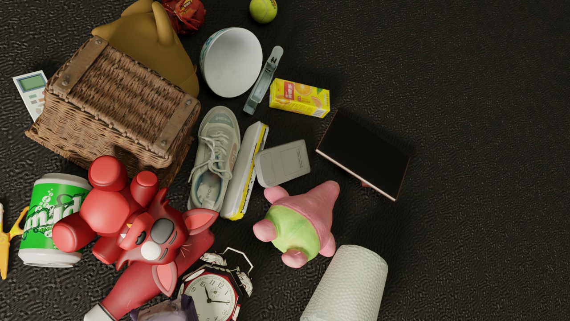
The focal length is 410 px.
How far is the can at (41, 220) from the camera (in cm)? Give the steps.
Opposite edges: (62, 173), (47, 267)
True span across the line of sight: about 15.3 cm
Span in the image = sqrt((62 - 47)^2 + (267 - 173)^2) = 95 px
Depth = focal length * true span / span in the image = 410 * 15.3 / 95 = 66.0 cm
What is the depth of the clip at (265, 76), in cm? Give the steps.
Opposite edges: (281, 46), (247, 114)
True span across the line of sight: about 16.7 cm
Span in the image = sqrt((281 - 247)^2 + (114 - 46)^2) = 76 px
Depth = focal length * true span / span in the image = 410 * 16.7 / 76 = 90.1 cm
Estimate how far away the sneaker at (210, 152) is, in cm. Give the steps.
Opposite edges: (225, 106), (205, 208)
True span across the line of sight: about 20.0 cm
Span in the image = sqrt((225 - 205)^2 + (208 - 106)^2) = 104 px
Depth = focal length * true span / span in the image = 410 * 20.0 / 104 = 78.8 cm
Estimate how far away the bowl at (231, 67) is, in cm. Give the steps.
Opposite edges: (231, 27), (231, 97)
True span across the line of sight: about 14.8 cm
Span in the image = 97 - 27 = 70 px
Depth = focal length * true span / span in the image = 410 * 14.8 / 70 = 86.7 cm
